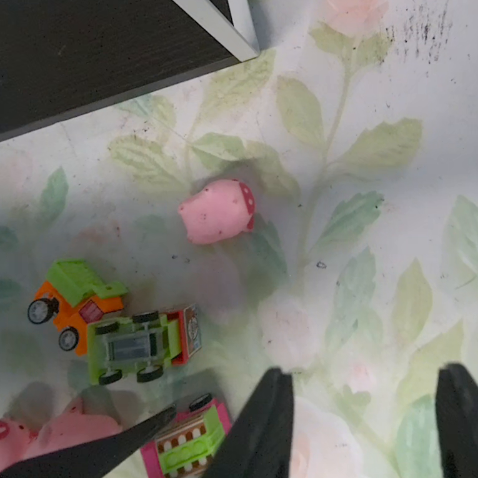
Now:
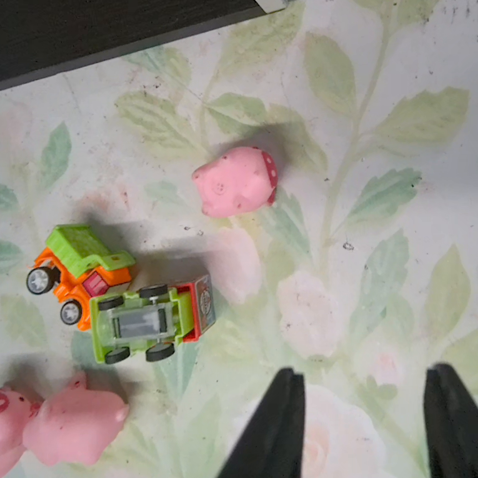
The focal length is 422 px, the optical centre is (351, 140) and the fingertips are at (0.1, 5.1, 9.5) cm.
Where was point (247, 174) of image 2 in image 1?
[227, 204]
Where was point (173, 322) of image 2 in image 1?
[163, 345]
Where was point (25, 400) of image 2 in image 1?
[24, 428]
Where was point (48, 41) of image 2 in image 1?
[47, 95]
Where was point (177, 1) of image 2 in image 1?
[162, 55]
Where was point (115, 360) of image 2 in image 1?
[108, 381]
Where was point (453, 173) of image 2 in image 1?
[411, 193]
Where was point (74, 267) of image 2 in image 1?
[71, 297]
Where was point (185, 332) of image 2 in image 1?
[174, 355]
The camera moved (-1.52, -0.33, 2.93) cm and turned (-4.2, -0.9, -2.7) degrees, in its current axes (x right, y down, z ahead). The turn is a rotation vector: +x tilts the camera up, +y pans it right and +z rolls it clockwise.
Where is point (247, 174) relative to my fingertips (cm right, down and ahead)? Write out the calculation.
Match in image 1: (227, 204)
Lens distortion: small
Without the rotation = (227, 204) rotated by (4.2, 0.9, 2.7) degrees = (233, 167)
Shift in x = 233 - 247 = -14 px
Pixels from centre = 233 - 351 = -118 px
Depth = (focal length × move right - pixels from centre × move ahead) / shift = (422 × (-1.52) - (-118) × 2.93) / (-14) = (-641.44 - (-345.74)) / (-14) = -295.7 / (-14) = 21.1 cm
Right of the camera = (x - centre x) × depth / focal length = (247 - 351) × 21.1 / 422 = -5.2 cm
Down from the camera = (y - centre y) × depth / focal length = (174 - 140) × 21.1 / 422 = 1.7 cm
From the fingertips = (right, down, depth) - fingertips = (-5.2, 1.7, 21.1) - (0.1, 5.1, 9.5) = (-5.3, -3.4, 11.6) cm
Between the fingers? no
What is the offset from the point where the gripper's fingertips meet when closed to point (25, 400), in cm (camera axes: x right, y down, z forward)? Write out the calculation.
Match in image 1: (24, 428)
Lens distortion: small, but non-square pixels can throw off triangulation
Estimated depth ≈ 23.3 cm
Right of the camera ≈ -18.1 cm
Down from the camera ≈ 13.4 cm
From the fingertips = (right, down, depth) - fingertips = (-18.1, 13.4, 23.3) - (0.1, 5.1, 9.5) = (-18.2, 8.3, 13.8) cm
Between the fingers? no
